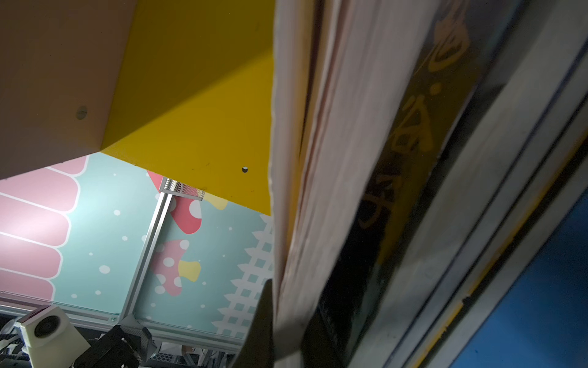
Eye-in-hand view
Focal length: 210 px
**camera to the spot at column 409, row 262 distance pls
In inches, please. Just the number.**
3.3

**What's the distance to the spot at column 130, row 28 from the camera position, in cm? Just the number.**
16.5

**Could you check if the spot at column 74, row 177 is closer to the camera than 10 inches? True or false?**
false

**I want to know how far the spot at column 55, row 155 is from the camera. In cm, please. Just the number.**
14.1

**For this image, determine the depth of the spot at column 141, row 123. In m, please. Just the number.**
0.184

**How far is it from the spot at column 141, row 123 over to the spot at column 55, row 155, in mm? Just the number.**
60

